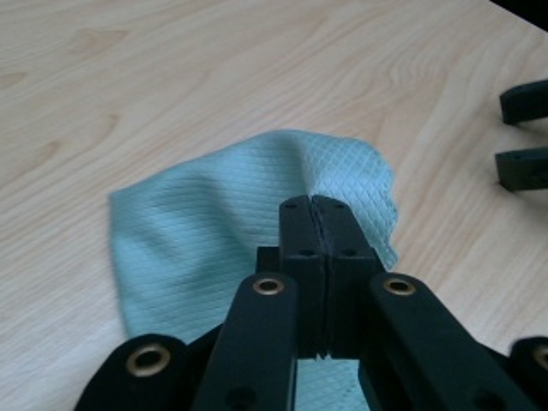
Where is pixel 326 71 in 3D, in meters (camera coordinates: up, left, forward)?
(0.090, -0.035, 0.250)

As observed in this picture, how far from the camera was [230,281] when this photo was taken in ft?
0.499

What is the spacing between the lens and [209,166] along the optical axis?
16.6cm

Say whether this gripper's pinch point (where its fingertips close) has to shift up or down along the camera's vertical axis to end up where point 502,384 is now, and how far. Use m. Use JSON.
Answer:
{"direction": "down", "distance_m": 0.016}

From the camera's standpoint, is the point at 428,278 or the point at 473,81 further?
the point at 473,81

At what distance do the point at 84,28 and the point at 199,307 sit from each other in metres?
0.205

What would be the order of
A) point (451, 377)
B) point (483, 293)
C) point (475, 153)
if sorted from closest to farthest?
point (451, 377) < point (483, 293) < point (475, 153)

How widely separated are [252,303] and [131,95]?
184mm

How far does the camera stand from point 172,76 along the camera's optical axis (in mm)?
226

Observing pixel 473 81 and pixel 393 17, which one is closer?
pixel 473 81

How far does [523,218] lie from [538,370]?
0.181 metres

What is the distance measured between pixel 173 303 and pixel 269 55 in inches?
7.07

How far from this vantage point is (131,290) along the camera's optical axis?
0.150m

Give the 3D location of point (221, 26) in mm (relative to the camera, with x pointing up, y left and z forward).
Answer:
(126, 37, 261)

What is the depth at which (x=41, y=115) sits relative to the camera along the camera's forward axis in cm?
19.6

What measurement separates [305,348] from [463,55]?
288mm

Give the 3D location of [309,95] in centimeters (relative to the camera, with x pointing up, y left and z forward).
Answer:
(7.0, -2.2, 23.4)

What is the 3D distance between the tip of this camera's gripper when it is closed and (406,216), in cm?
9.9

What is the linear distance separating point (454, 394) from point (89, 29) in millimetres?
276

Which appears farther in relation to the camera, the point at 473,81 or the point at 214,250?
the point at 473,81

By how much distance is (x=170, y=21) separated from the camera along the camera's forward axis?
256 millimetres

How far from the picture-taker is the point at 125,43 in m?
0.237

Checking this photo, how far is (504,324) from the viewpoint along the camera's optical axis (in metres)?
0.168

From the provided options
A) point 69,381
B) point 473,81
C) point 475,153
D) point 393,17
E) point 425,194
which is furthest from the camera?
point 393,17

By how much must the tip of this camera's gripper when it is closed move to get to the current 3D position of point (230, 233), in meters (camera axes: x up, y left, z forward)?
(-0.005, 0.028, 0.046)

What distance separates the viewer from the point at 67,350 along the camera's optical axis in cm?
13.8

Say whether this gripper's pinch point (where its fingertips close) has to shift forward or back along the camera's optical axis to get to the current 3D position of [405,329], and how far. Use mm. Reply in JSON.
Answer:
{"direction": "back", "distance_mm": 53}
